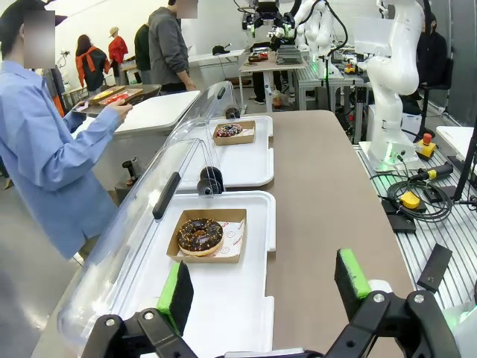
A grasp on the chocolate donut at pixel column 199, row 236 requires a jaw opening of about 3in.
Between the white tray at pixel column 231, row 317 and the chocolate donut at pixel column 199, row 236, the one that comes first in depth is the white tray.
